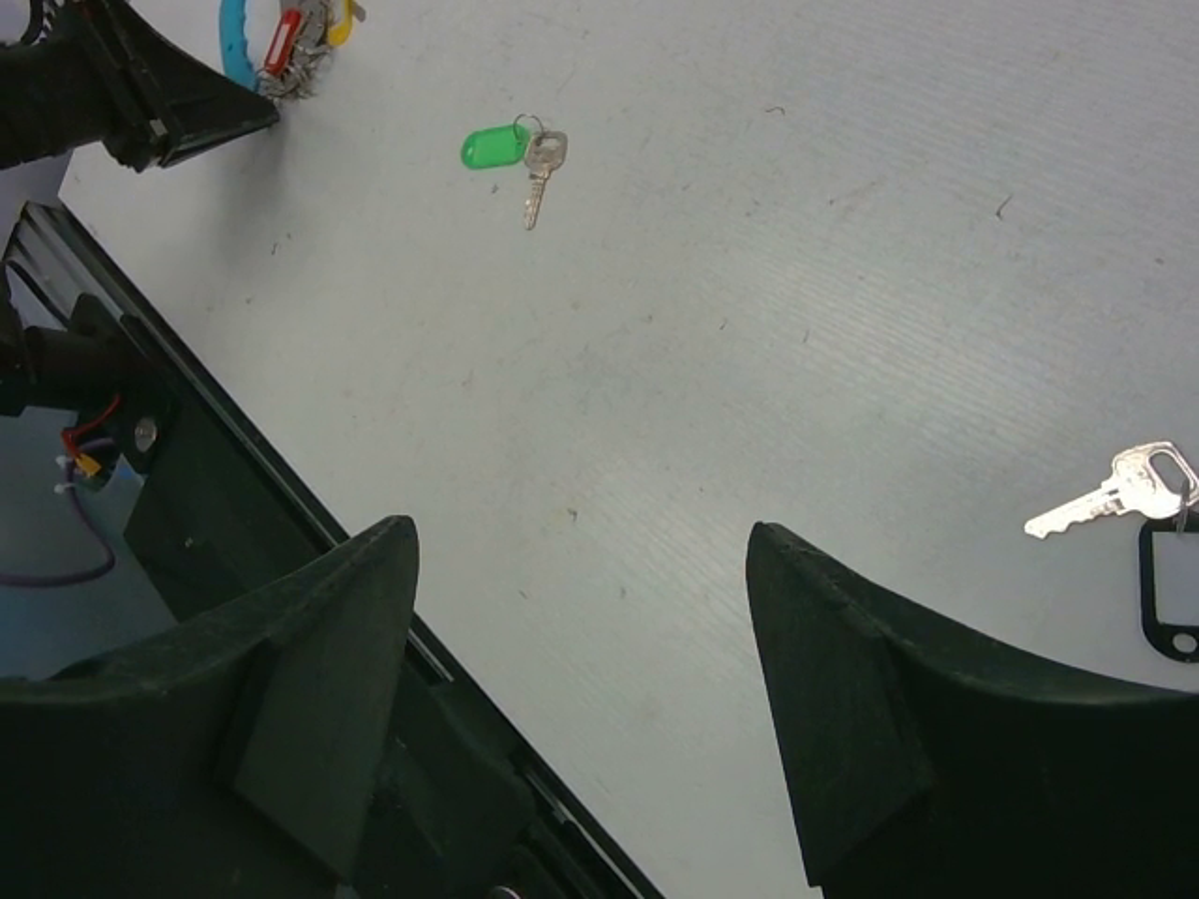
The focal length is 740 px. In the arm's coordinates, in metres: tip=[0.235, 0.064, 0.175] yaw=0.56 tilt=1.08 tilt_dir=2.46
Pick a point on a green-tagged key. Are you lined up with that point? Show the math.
Green-tagged key: at (510, 148)
Where the gripper would land if lowered vertically: (815, 538)
Error right in the picture ≈ -0.162 m
Error up in the picture ≈ 0.215 m
Picture right, in the arm's axes = (cos(yaw), sin(yaw)) = (cos(0.56), sin(0.56)) = (0.847, 0.531)
Picture up, in the arm's axes = (-sin(yaw), cos(yaw)) = (-0.531, 0.847)
Move = error right × picture right + error up × picture up = -0.162 × (0.847, 0.531) + 0.215 × (-0.531, 0.847) = (-0.251, 0.096) m
New position = tip + move = (0.235, 0.064) + (-0.251, 0.096) = (-0.016, 0.160) m
Distance to move = √((-0.251)² + 0.096²) = 0.269 m
Lined up (within 0.02 m)? 0.269 ≥ 0.02, so no
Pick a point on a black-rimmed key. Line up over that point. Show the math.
Black-rimmed key: at (1093, 508)
Where the gripper would land if lowered vertically: (815, 538)
Error right in the picture ≈ 0.096 m
Error up in the picture ≈ 0.010 m
Picture right, in the arm's axes = (cos(yaw), sin(yaw)) = (cos(0.56), sin(0.56)) = (0.847, 0.531)
Picture up, in the arm's axes = (-sin(yaw), cos(yaw)) = (-0.531, 0.847)
Move = error right × picture right + error up × picture up = 0.096 × (0.847, 0.531) + 0.010 × (-0.531, 0.847) = (0.076, 0.059) m
New position = tip + move = (0.235, 0.064) + (0.076, 0.059) = (0.311, 0.123) m
Distance to move = √(0.076² + 0.059²) = 0.096 m
Already lined up (within 0.02 m)? 0.096 ≥ 0.02, so no
